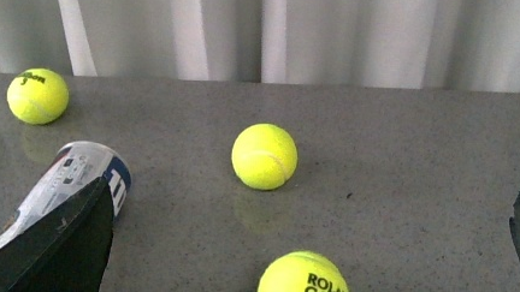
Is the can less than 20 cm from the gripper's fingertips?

no

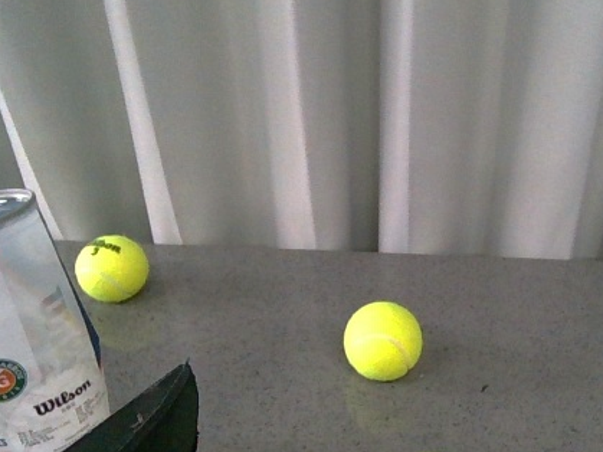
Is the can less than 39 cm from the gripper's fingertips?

yes

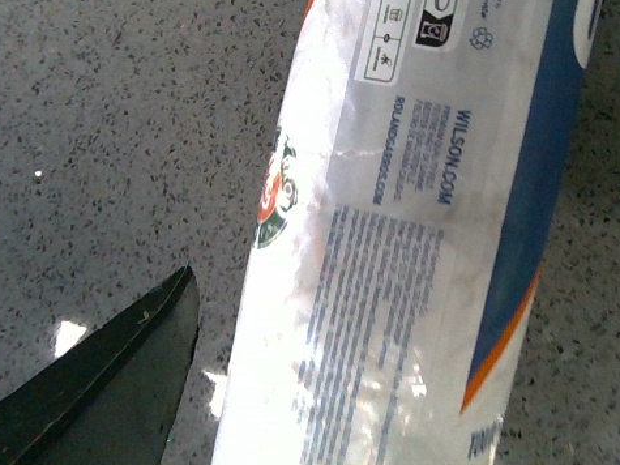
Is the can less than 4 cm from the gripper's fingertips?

yes

